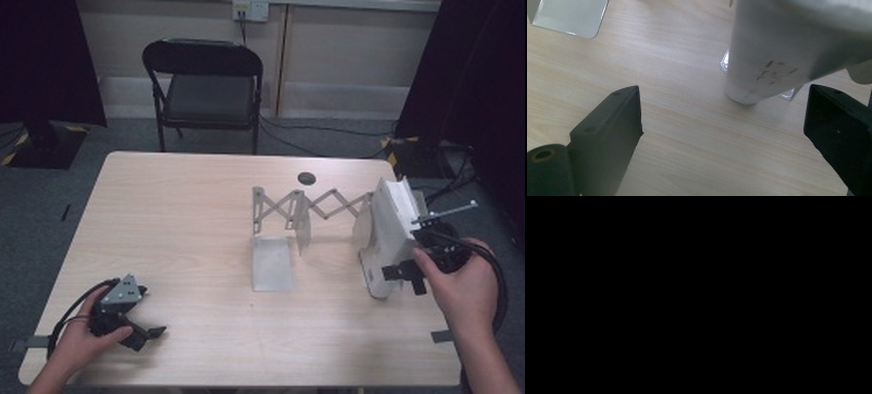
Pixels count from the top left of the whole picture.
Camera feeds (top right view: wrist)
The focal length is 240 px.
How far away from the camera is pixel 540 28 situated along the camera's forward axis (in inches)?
11.19

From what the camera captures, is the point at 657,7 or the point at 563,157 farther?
the point at 657,7

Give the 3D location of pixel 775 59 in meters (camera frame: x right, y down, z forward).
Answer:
(0.024, -0.012, 0.073)

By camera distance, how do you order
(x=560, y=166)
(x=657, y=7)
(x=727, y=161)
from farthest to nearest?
(x=657, y=7), (x=727, y=161), (x=560, y=166)

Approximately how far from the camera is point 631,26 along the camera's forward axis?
0.273 m

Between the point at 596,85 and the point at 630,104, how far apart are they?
0.676 feet

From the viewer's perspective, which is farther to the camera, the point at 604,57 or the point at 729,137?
the point at 604,57

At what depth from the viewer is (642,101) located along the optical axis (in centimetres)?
26.4

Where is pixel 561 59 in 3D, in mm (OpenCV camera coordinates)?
(-163, -46, 278)

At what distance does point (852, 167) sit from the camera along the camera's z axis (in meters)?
0.072

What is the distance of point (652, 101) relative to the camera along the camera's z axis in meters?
0.263

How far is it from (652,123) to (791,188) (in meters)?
0.158

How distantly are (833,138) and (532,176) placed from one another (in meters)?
0.088

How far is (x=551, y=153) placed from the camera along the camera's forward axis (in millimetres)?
63

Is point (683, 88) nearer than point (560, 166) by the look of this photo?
No

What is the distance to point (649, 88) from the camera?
26.5 cm

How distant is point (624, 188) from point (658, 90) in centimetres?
11.1

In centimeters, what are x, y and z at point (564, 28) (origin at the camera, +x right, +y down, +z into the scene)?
(-16.2, -8.3, 28.0)

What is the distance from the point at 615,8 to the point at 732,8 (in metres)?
0.137

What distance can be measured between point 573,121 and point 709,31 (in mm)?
184

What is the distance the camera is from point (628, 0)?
27.6 centimetres

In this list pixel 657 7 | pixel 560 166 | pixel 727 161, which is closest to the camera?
pixel 560 166

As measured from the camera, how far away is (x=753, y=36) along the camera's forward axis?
65mm
